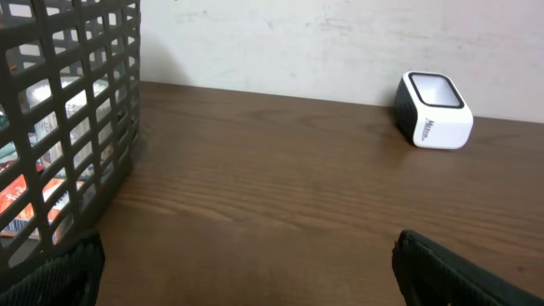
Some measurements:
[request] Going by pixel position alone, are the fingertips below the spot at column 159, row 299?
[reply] no
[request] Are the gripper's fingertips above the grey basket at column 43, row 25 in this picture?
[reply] no
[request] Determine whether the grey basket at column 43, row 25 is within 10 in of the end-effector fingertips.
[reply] yes
